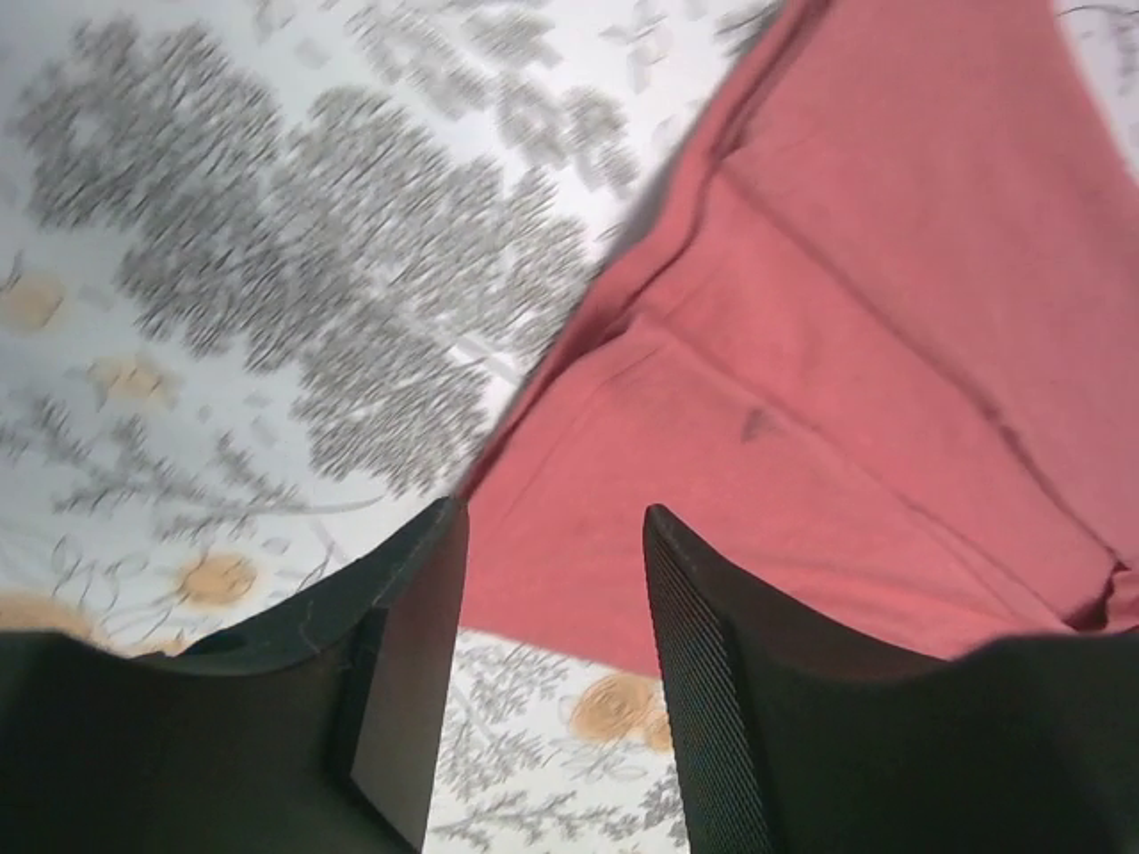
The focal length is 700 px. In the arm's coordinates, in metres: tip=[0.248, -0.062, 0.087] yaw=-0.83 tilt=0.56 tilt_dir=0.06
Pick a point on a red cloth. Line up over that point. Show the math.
Red cloth: at (860, 356)
Spot straight below the gripper: (460, 390)
Error right in the image: about 0.154 m
Error up in the image: about -0.007 m, ignoring height (the point only appears above the landing spot because of the viewpoint)
Image right, in the arm's axes = (cos(yaw), sin(yaw)) = (cos(-0.83), sin(-0.83)) = (0.675, -0.738)
Image up, in the arm's axes = (-sin(yaw), cos(yaw)) = (0.738, 0.675)
Move = error right * image right + error up * image up = 0.154 * (0.675, -0.738) + (-0.007) * (0.738, 0.675) = (0.099, -0.118) m
Goal = tip + move = (0.248, -0.062) + (0.099, -0.118) = (0.347, -0.180) m
Length of the move = sqrt(0.099^2 + (-0.118)^2) = 0.154 m
Lined up before the move (within 0.02 m)? 0.154 >= 0.02, so no
